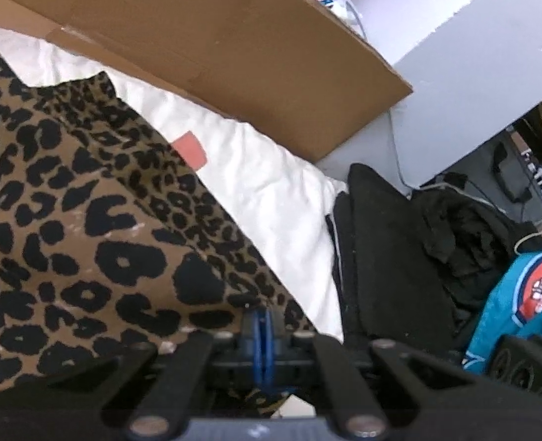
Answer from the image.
Q1. Relative to the camera, is the spot at 128,434 nearer than the spot at 539,12?
[A] Yes
[B] No
A1. [A]

Q2. How far away from the viewer does the spot at 511,240 sit?
[A] 90.0cm
[B] 59.8cm
[C] 39.7cm
A2. [B]

Q3. Say the depth of the spot at 172,167.
[A] 21.2cm
[B] 12.0cm
[C] 6.7cm
[D] 37.6cm
A3. [D]

Q4. the camera and the spot at 15,55 more than 60cm apart?
[A] Yes
[B] No
A4. [B]

Q5. What depth does the camera see the spot at 126,75 at?
[A] 42.6cm
[B] 25.3cm
[C] 15.0cm
[D] 71.8cm
A5. [A]

